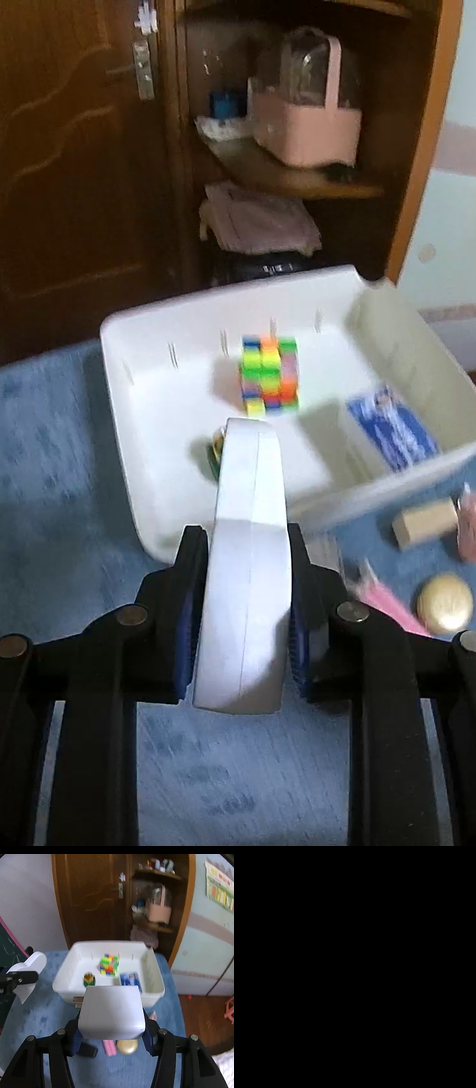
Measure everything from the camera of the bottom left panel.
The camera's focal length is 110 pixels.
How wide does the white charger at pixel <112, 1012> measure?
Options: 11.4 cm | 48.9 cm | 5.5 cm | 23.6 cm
5.5 cm
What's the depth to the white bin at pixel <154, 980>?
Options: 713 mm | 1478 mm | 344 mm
344 mm
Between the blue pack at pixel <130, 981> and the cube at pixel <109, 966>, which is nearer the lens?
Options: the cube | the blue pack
the blue pack
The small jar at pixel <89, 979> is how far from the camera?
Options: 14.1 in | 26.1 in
14.1 in
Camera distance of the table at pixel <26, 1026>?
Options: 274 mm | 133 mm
274 mm
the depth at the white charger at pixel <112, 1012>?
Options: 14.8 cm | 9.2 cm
9.2 cm
